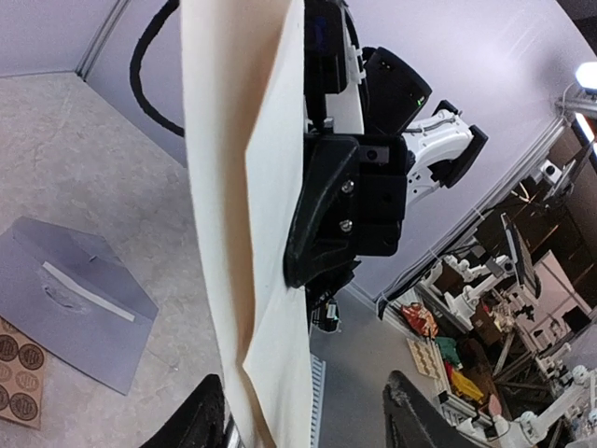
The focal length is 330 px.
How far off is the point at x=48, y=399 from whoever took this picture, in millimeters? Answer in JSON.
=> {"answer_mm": 211}
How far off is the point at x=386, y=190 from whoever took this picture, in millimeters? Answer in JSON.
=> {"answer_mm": 173}
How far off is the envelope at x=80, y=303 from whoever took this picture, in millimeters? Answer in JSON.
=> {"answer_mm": 307}
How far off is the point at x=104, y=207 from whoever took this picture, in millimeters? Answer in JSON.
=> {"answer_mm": 442}
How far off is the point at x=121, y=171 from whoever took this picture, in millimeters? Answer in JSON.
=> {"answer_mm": 532}
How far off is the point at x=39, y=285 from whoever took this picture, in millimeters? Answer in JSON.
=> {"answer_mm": 280}
